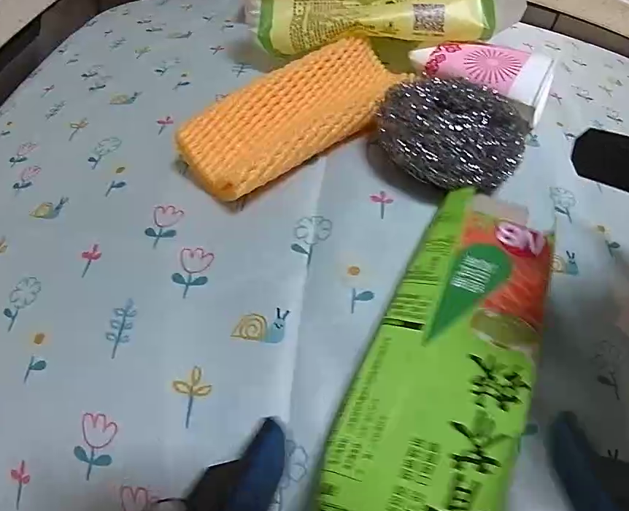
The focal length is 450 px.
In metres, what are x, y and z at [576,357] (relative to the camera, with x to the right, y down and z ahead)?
(0.104, 0.040, 0.155)

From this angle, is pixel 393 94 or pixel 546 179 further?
pixel 546 179

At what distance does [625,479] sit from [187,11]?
0.444 metres

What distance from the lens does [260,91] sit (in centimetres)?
22.1

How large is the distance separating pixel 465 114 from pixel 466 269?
0.272 ft

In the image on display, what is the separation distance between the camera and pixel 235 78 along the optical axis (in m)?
0.276

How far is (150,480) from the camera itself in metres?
0.128

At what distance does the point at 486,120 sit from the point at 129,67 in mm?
253

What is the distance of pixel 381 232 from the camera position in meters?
0.194

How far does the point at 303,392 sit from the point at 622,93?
37.7 cm

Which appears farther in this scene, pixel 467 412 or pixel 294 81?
pixel 294 81

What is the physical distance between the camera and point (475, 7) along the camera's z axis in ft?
0.766

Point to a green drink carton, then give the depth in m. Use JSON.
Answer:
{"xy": [430, 396], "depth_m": 0.123}

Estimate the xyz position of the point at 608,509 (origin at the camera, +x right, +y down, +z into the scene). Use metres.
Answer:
(0.057, 0.051, 0.065)

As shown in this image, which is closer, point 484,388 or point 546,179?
point 484,388

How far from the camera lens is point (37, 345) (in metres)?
0.157

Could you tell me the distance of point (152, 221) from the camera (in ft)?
0.645

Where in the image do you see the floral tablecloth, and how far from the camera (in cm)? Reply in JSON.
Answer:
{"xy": [50, 264], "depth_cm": 18.2}

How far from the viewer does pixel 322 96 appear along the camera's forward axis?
22.6 cm
